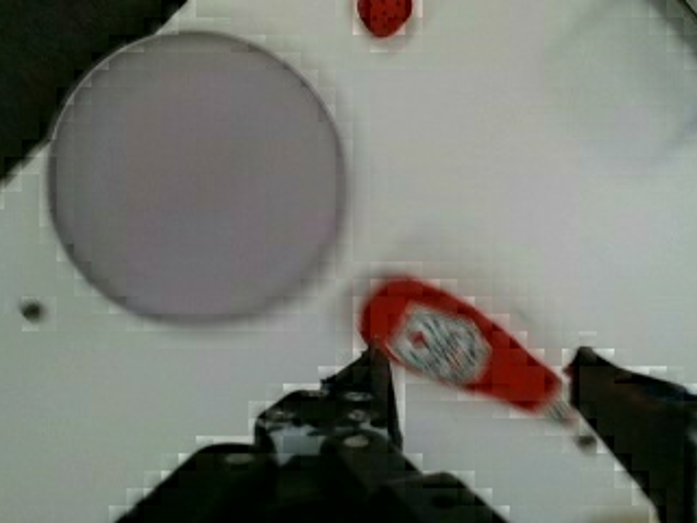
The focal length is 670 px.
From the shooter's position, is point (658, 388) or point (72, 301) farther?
point (72, 301)

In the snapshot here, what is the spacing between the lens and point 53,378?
1.769ft

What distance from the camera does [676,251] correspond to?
22.12 inches

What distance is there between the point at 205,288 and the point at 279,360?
0.084 meters

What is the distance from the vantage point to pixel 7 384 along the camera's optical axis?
536mm

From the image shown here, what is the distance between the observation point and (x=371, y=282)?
55.4cm

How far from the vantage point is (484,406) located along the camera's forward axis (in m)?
0.563

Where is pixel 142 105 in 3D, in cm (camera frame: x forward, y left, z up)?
(51.4, 15.7, 11.9)

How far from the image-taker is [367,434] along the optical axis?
0.114 meters

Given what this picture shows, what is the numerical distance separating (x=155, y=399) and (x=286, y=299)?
133 mm

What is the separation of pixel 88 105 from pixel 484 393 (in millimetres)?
384

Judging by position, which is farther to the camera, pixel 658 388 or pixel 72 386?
pixel 72 386

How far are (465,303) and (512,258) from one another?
58 millimetres

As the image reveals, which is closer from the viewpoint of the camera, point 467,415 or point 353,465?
point 353,465

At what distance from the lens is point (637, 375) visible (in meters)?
0.151

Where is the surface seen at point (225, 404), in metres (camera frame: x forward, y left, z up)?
(0.553, 0.101, -0.117)

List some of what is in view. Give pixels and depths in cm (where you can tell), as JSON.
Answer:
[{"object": "plate", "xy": [194, 173]}, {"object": "ketchup", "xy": [460, 349], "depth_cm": 54.2}]

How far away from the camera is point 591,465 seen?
0.566 m
